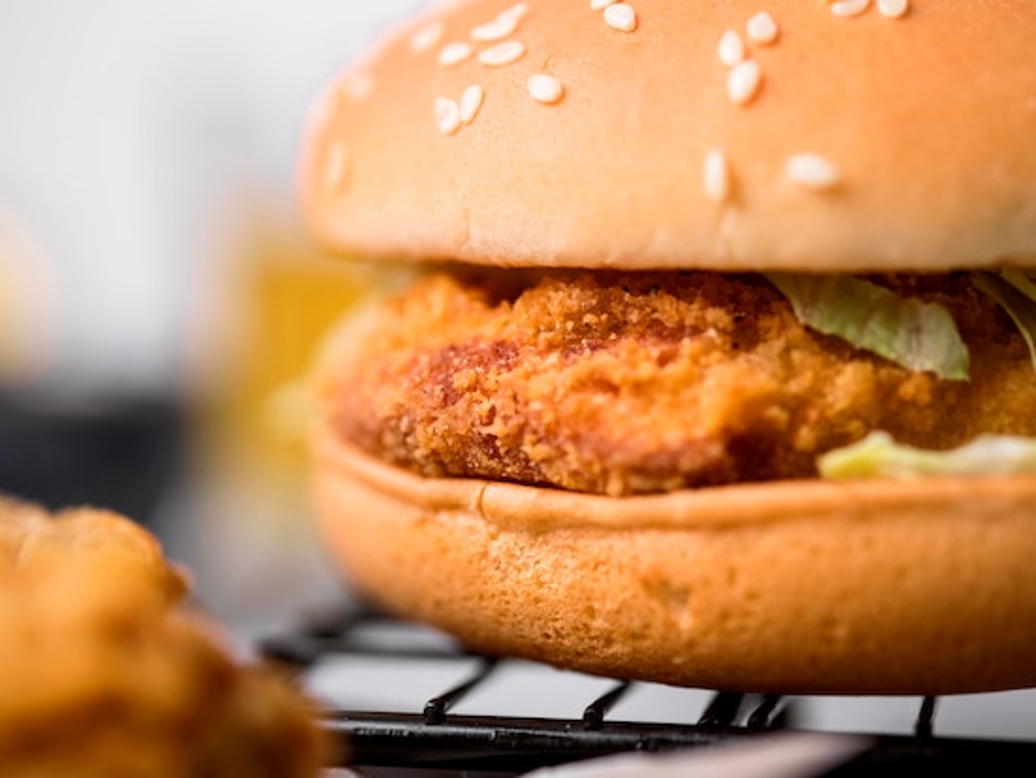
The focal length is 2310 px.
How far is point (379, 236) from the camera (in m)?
0.228
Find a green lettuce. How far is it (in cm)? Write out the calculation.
Pixel: (878, 321)
Opposite edges: (769, 277), (967, 356)
Size in pixels = √((967 - 769)² + (356 - 277)²) = 213 px
Real size ≈ 1.9 cm
Depth = focal length × real size / size in pixels = 2310 × 1.9 / 213 = 20.6 cm
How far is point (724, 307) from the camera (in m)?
0.209
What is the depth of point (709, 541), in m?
0.199
